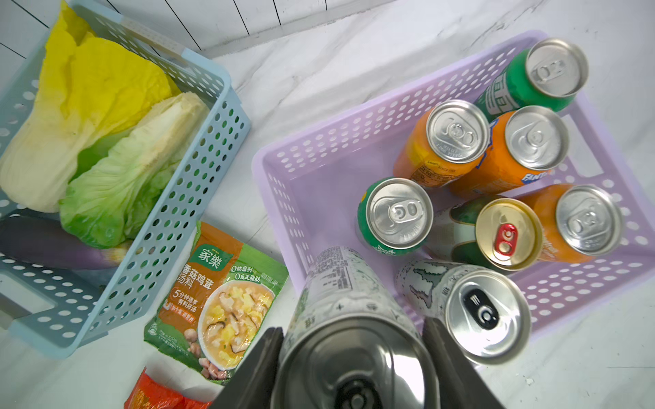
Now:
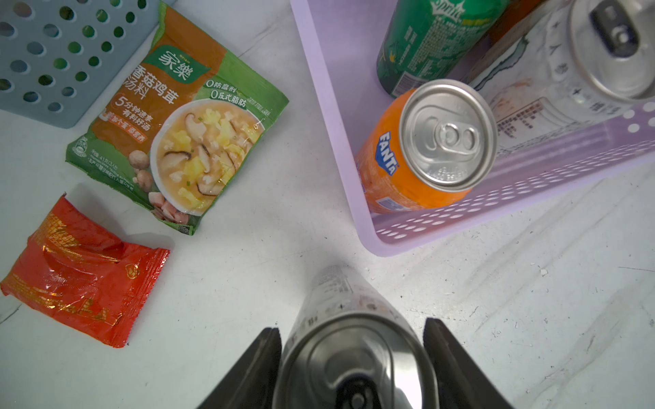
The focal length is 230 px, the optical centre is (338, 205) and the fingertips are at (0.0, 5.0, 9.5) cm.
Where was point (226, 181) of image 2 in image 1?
[250, 338]
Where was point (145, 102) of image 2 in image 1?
[192, 290]
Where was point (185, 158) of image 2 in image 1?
[221, 327]
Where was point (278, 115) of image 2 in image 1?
[283, 282]
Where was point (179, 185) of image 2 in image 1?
[218, 349]
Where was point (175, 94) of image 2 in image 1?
[211, 282]
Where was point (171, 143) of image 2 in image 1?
[211, 318]
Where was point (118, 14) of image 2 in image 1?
[172, 239]
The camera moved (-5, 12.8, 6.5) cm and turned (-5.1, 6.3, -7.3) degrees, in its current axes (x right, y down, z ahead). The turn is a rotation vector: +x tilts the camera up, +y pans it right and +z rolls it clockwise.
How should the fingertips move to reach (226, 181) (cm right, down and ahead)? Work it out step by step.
Same point in image 1: (250, 338)
Lens distortion: small, but non-square pixels can throw off triangulation
Estimated depth ≈ 20.3 cm
Right of the camera ≈ -10.0 cm
Down from the camera ≈ -2.0 cm
Offset = (right, down, depth) − fingertips = (-10.0, -2.0, 20.3) − (0.0, 5.0, 9.5) = (-10.0, -7.0, 10.8) cm
Between the fingers? no
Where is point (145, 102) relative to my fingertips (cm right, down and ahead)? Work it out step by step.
Same point in image 1: (192, 290)
Lens distortion: small, but non-square pixels can throw off triangulation
Estimated depth ≈ 19.4 cm
Right of the camera ≈ -16.4 cm
Down from the camera ≈ -8.1 cm
Offset = (right, down, depth) − fingertips = (-16.4, -8.1, 19.4) − (0.0, 5.0, 9.5) = (-16.4, -13.1, 9.9) cm
Between the fingers? no
